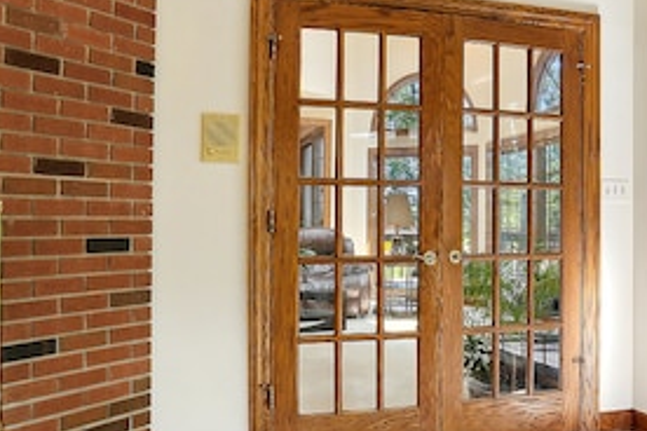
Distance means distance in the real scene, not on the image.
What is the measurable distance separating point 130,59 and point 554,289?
2255 mm

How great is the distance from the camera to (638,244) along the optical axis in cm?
373

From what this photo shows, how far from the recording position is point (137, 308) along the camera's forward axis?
3.27m

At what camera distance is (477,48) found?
3.65 meters

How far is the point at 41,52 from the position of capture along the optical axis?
9.70 feet

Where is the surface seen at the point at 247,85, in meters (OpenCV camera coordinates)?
(-0.30, -0.57, 3.41)

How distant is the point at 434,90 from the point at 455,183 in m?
0.46

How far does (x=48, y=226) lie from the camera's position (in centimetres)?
298

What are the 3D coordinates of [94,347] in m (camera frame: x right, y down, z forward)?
(-0.86, 0.52, 3.12)

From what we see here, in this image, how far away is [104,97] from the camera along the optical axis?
3.16m

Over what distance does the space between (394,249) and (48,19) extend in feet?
5.47

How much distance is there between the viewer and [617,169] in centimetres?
377

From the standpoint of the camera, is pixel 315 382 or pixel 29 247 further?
pixel 315 382

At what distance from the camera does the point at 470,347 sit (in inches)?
143

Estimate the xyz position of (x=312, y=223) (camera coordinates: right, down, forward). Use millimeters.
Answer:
(-26, 42, 3448)

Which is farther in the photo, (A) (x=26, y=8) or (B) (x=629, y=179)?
(B) (x=629, y=179)

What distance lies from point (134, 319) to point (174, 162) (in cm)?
68

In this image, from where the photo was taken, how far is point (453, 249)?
141 inches

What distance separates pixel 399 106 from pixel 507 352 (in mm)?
1355

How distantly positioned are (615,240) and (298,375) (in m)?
1.80
